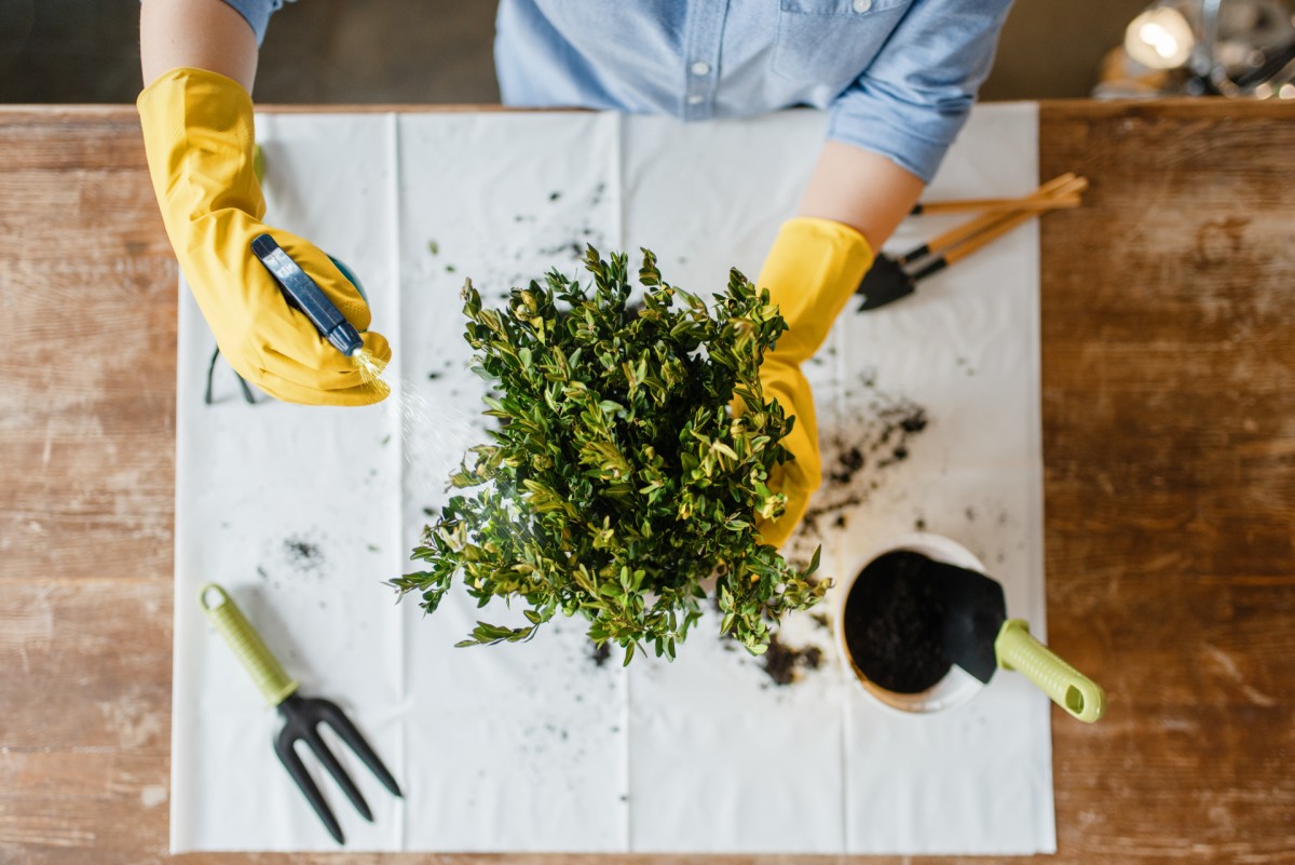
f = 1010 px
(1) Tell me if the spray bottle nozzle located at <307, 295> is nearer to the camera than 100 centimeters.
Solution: yes
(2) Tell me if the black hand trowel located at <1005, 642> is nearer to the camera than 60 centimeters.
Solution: no
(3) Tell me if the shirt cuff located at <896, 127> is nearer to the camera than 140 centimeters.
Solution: yes
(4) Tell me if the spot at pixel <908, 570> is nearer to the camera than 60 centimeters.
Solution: no
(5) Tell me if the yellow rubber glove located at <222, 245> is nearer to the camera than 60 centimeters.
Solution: no
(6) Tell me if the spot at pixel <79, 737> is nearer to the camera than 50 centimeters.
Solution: no
